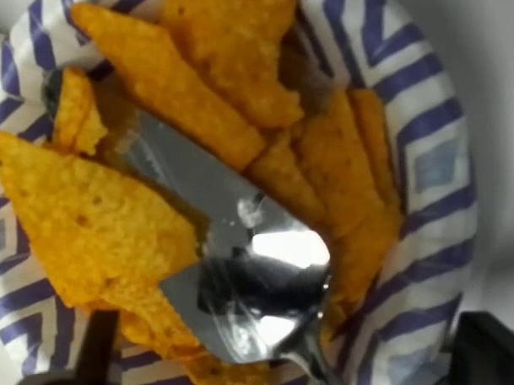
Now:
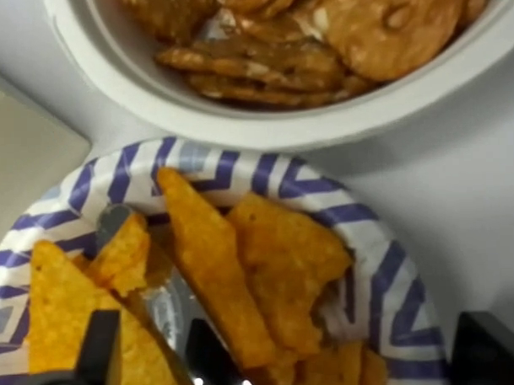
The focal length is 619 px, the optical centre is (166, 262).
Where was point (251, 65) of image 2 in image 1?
out of view
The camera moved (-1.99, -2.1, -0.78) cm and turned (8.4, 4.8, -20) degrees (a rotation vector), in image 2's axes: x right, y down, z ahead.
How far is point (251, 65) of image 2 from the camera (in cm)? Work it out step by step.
Match in image 1: out of view, so can't triangulate
Estimated depth ≈ 17.7 cm
